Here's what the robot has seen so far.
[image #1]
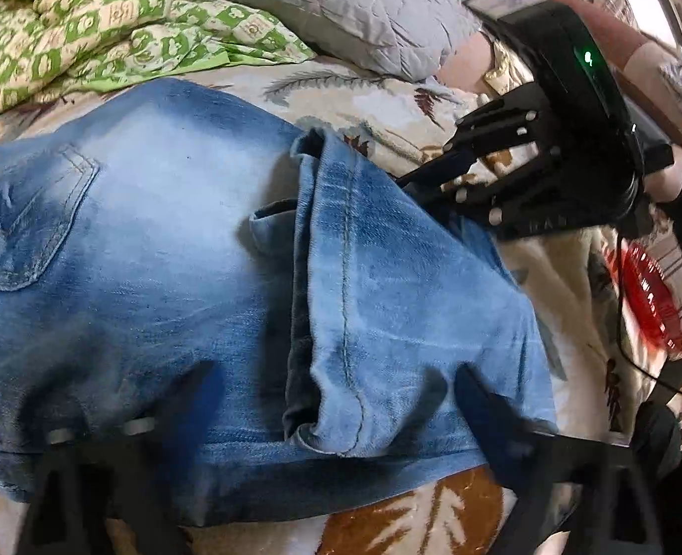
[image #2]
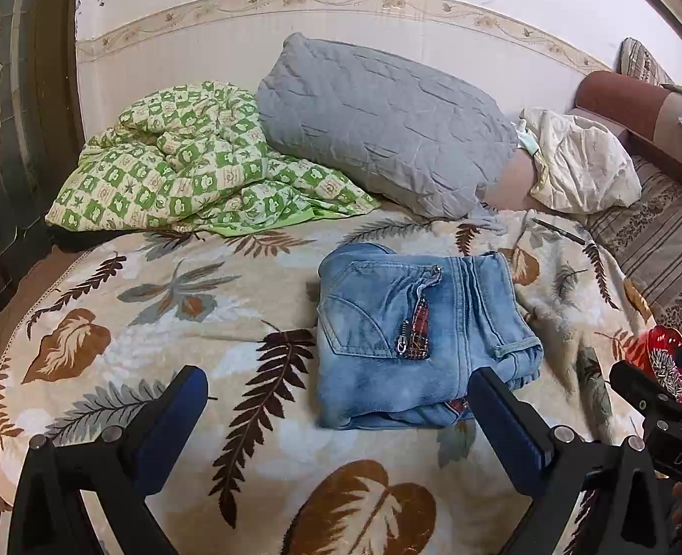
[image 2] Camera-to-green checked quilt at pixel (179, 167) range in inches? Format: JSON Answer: {"result_in": 20.1}
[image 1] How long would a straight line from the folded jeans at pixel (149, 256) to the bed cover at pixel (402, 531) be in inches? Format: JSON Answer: {"result_in": 6.7}
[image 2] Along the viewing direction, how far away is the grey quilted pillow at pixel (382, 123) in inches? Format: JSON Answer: {"result_in": 21.8}
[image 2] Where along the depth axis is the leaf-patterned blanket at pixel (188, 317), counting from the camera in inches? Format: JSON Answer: {"result_in": 13.7}
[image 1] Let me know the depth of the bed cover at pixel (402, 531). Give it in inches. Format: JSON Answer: {"result_in": 4.1}
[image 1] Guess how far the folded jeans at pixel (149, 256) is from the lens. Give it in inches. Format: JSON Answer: {"result_in": 4.4}
